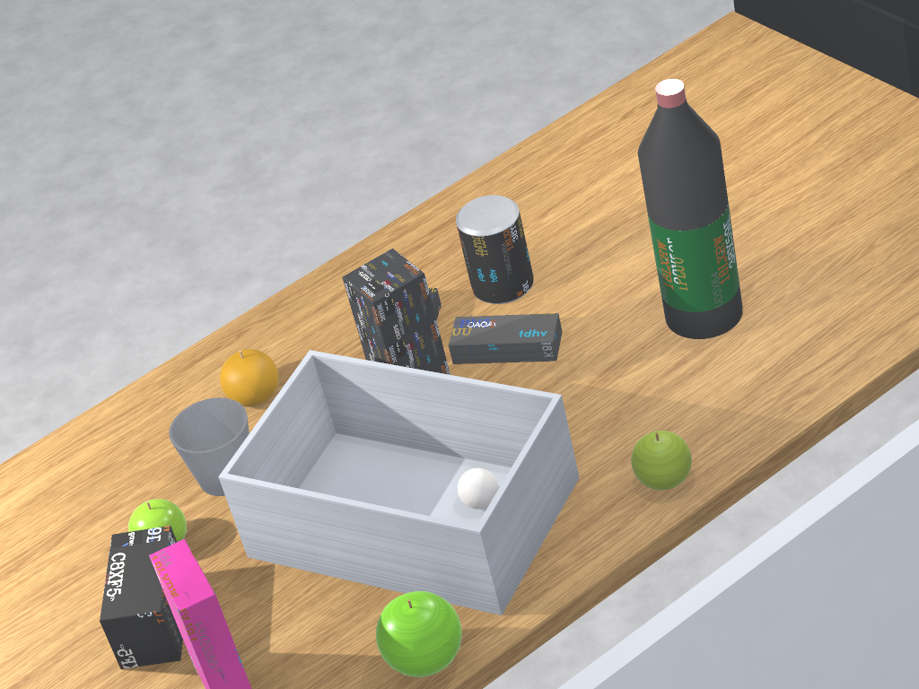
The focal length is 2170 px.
Question: How far does the cup located at <209, 439> sit from the box located at <395, 314>? Reply in plain English.
Answer: Estimated: 0.27m.

Question: Find the real distance, not the image one, between the bottle located at <689, 218> and the spot at <547, 107>. Reply in plain English.
Answer: Roughly 1.75m.

Question: is the camera less than 1m away from the box located at <395, 314>
Write 1 for yes and 0 for no.
Answer: 0

Question: Depth estimate for the bottle located at <689, 218>, please. Reply in plain English.
Answer: It's about 2.31m away.

Question: Depth of the cup located at <209, 439> from the viewer? Reply in plain English.
Answer: 2.40m.

